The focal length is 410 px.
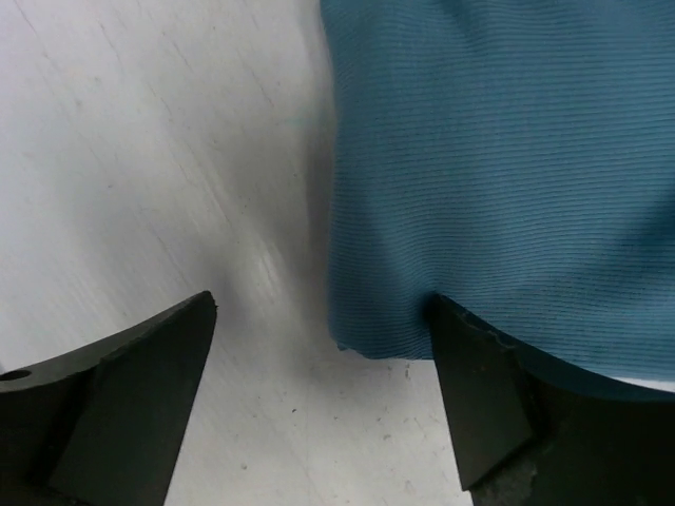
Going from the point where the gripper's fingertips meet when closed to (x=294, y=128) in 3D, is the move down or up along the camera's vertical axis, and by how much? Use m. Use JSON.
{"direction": "up", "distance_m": 0.062}

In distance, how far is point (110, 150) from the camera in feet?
0.484

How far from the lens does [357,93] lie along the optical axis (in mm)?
126

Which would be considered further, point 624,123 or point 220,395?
point 220,395

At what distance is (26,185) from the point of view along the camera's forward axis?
5.99 inches

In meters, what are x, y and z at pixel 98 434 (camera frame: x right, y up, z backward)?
(-0.047, -0.034, -0.079)

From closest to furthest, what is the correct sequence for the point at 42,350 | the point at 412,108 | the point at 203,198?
the point at 412,108 → the point at 203,198 → the point at 42,350

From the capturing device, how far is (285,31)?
135 millimetres

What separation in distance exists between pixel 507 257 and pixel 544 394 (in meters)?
0.078

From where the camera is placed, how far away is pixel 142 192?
0.151m

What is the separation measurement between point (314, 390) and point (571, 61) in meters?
0.150

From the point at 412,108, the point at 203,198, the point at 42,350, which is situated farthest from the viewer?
the point at 42,350

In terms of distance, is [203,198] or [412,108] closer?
[412,108]

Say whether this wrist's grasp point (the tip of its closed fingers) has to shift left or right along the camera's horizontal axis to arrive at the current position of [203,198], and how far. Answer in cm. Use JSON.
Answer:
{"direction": "left", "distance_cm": 4.3}

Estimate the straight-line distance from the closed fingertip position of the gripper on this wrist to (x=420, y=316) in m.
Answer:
0.036

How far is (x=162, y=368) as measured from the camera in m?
0.108

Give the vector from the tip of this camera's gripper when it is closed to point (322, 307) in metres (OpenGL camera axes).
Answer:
(0.000, -0.002, -0.013)

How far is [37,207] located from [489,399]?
6.62 inches

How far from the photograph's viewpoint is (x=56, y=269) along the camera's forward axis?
0.529ft

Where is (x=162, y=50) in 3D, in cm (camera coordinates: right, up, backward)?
(-5.9, 7.0, -13.8)

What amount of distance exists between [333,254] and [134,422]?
0.074 metres

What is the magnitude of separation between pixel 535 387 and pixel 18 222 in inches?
7.16

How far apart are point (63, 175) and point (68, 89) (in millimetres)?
30

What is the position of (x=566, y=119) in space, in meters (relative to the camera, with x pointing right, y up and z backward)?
(0.074, 0.045, -0.131)

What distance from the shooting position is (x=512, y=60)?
0.416 ft

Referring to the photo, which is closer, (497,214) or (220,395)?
(497,214)

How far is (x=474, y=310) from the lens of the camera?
0.146 meters
